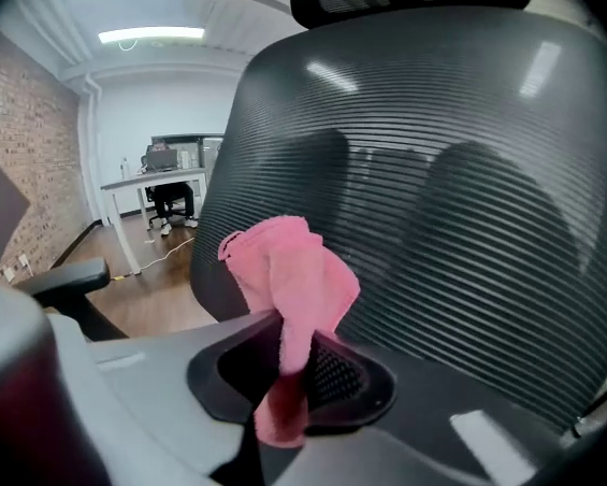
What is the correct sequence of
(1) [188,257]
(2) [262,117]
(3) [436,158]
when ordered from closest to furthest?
(3) [436,158], (2) [262,117], (1) [188,257]

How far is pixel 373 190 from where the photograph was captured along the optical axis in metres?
0.089

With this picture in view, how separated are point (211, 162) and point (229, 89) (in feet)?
5.065

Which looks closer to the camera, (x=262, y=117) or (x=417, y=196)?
(x=417, y=196)

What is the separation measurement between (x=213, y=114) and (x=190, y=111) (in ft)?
1.427

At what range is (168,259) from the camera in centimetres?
120.7

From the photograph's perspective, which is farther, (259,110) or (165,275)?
(165,275)

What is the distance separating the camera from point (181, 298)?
890 millimetres

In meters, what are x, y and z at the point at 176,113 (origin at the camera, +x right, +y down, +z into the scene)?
(-2.213, -2.255, 1.853)

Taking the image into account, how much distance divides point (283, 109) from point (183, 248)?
173.2 centimetres

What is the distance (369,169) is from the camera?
9.0 centimetres

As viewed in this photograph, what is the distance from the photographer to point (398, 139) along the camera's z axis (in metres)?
0.078

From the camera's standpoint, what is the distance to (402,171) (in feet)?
0.258

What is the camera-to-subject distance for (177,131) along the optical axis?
203.8 cm

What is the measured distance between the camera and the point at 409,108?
2.76 inches

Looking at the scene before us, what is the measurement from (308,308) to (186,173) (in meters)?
1.337

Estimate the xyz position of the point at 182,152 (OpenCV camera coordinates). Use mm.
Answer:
(-1362, -1011, 1381)
